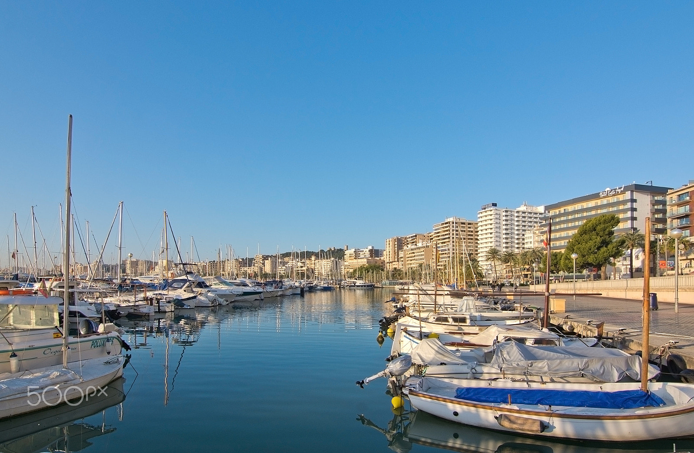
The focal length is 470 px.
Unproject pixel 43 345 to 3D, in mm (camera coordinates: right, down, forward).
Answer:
(-12087, 4726, 18672)

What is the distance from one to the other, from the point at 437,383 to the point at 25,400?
44.0 ft

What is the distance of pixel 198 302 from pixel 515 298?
46.5 metres

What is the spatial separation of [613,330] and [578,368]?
39.7ft

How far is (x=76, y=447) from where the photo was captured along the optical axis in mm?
13453

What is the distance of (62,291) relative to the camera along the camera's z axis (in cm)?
4078

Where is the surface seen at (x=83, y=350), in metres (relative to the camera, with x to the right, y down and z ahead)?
(-11.32, 5.33, 20.17)

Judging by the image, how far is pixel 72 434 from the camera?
14.4 metres

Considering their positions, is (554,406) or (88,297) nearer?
(554,406)

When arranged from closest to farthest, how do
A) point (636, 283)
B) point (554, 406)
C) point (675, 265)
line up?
point (554, 406) → point (675, 265) → point (636, 283)

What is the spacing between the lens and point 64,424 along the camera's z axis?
49.9 feet

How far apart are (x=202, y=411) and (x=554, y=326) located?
28.2 m

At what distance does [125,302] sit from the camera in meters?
54.9

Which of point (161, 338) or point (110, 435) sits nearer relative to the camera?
point (110, 435)

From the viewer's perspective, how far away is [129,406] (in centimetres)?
1728

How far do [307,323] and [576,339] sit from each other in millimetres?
27968

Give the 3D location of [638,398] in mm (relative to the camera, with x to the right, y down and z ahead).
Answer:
(8699, 5116, 13977)

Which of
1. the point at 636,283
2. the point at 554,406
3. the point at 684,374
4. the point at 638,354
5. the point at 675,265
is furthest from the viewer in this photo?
the point at 636,283

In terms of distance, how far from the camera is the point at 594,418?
13000mm

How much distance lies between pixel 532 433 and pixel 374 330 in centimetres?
2800

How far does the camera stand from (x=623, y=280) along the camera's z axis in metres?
56.0

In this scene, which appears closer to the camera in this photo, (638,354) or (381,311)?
(638,354)

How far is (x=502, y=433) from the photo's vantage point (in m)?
14.0
